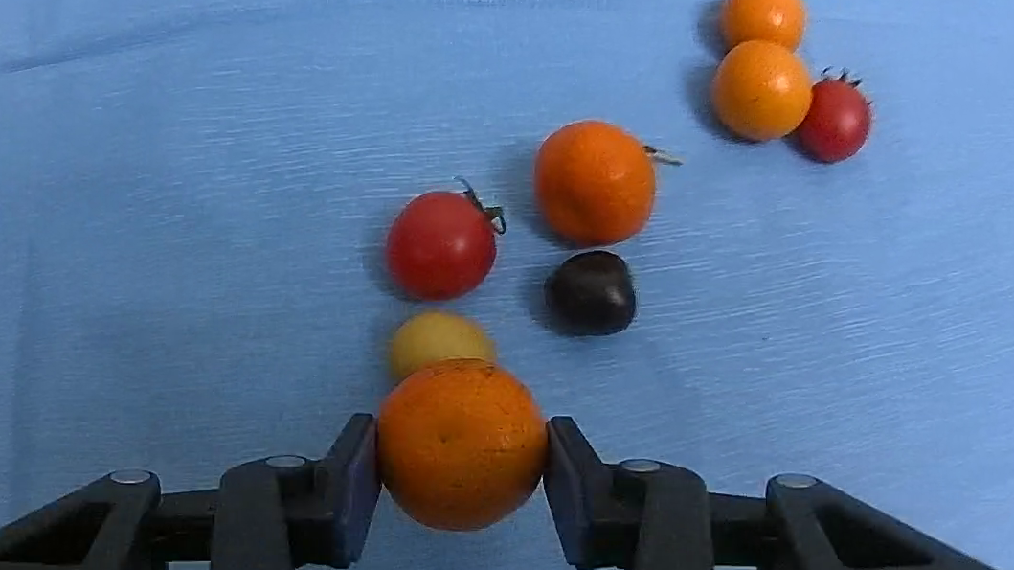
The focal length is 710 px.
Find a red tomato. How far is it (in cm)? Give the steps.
Location: (441, 245)
Edge pixels: (407, 298), (475, 194)
Size in the image = √((475 − 407)² + (298 − 194)²) = 124 px
Real size ≈ 3.5 cm
Depth = focal length × real size ÷ size in the image = 710 × 3.5 ÷ 124 = 20.0 cm
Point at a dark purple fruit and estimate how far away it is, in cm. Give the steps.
Location: (590, 293)
Edge pixels: (545, 301), (634, 287)
Size in the image = √((634 − 545)² + (301 − 287)²) = 90 px
Real size ≈ 2.6 cm
Depth = focal length × real size ÷ size in the image = 710 × 2.6 ÷ 90 = 20.5 cm
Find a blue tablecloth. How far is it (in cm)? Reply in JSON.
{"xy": [200, 100], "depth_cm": 23.3}
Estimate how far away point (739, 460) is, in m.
0.197
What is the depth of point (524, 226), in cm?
22.4
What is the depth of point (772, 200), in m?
0.238
